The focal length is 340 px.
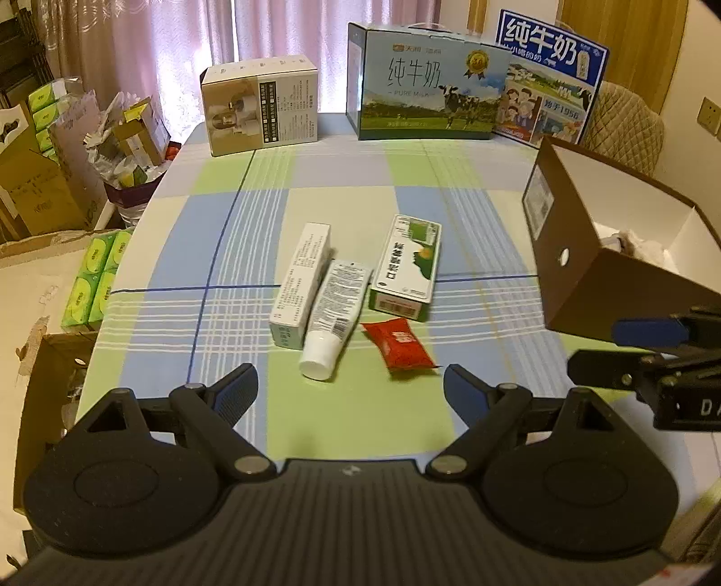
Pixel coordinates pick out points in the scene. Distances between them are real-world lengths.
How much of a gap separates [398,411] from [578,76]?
0.672 metres

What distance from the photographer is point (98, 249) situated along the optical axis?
0.608 meters

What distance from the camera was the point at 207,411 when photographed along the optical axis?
7.9 centimetres

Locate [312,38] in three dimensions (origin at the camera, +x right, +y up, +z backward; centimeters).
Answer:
(-16.8, 105.7, -113.9)

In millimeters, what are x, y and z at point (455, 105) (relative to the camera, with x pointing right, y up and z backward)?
(187, 327, -525)

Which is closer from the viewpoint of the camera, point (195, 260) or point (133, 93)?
point (195, 260)

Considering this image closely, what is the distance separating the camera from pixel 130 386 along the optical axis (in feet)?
0.825

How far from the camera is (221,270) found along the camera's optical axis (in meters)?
0.348

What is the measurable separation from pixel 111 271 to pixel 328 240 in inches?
20.70

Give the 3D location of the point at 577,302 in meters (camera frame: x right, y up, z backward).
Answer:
(0.219, -0.015, -0.274)

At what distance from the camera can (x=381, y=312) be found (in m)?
0.324

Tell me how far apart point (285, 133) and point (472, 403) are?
0.520 meters

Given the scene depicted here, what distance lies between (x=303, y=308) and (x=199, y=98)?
4.777 ft

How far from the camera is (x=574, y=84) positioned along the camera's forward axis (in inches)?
18.08

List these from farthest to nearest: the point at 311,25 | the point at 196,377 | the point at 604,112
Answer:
1. the point at 311,25
2. the point at 604,112
3. the point at 196,377

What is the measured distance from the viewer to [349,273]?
345mm

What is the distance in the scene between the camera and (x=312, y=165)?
0.487 metres

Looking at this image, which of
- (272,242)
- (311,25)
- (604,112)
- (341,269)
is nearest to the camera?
(341,269)

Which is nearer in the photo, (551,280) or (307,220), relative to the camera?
(551,280)

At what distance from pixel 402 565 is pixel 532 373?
0.298 metres

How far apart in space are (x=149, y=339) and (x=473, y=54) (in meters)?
0.625

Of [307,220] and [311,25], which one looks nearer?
[307,220]

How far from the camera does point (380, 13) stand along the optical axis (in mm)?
1052
